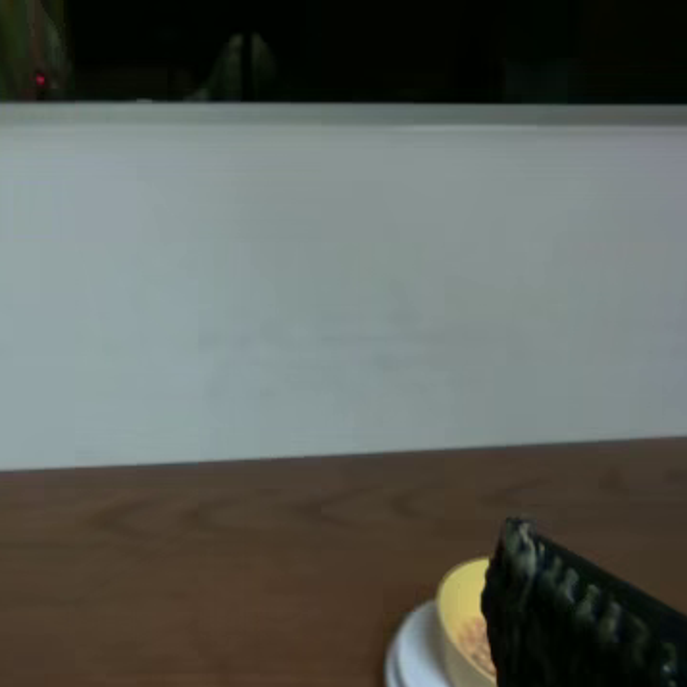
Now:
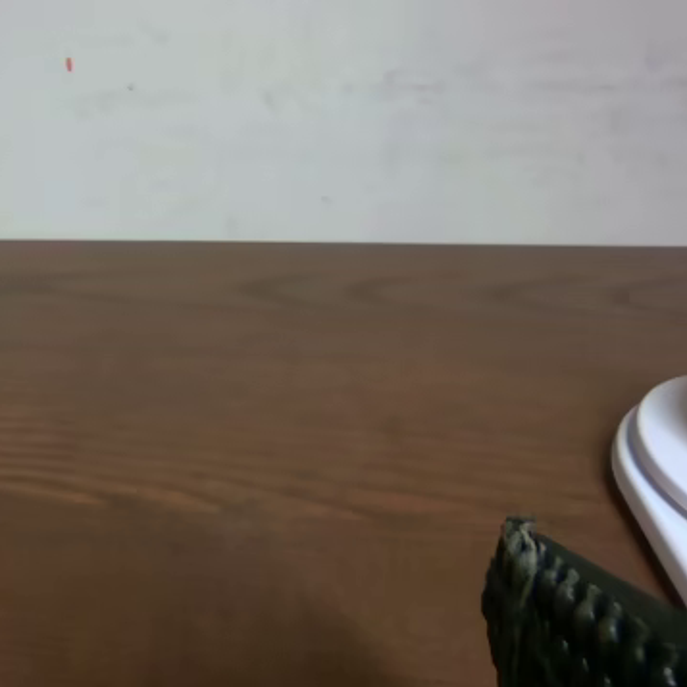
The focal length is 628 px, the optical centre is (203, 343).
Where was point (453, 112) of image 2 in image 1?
[261, 358]
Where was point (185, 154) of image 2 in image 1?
[41, 397]
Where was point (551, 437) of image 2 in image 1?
[345, 660]
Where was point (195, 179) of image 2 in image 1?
[50, 417]
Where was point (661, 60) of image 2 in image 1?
[405, 319]
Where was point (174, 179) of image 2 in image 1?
[31, 417]
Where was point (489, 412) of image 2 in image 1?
[299, 640]
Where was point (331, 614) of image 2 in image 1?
out of view
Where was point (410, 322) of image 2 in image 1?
[238, 549]
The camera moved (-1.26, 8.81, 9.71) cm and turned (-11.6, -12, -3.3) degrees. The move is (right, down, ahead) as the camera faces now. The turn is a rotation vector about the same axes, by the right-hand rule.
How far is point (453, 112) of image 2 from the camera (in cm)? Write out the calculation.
In image 1: (261, 358)
Lens distortion: small
Without the rotation = (261, 358) rotated by (11.6, 12, 3.3) degrees = (404, 235)
Shift in y = 235 - 112 = 123 px
Pixels from centre = 235 - 343 = -108 px
Depth = (focal length × move down - pixels from centre × move ahead) / shift = (628 × 8.81 - (-108) × 9.71) / 123 = (5532.68 - (-1048.68)) / 123 = 6581.36 / 123 = 53.5 cm
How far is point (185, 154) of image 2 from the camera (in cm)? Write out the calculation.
In image 1: (41, 397)
Lens distortion: small
Without the rotation = (41, 397) rotated by (11.6, 12, 3.3) degrees = (177, 264)
Shift in y = 264 - 154 = 110 px
Pixels from centre = 264 - 343 = -79 px
Depth = (focal length × move down - pixels from centre × move ahead) / shift = (628 × 8.81 - (-79) × 9.71) / 110 = (5532.68 - (-767.09)) / 110 = 6299.77 / 110 = 57.3 cm
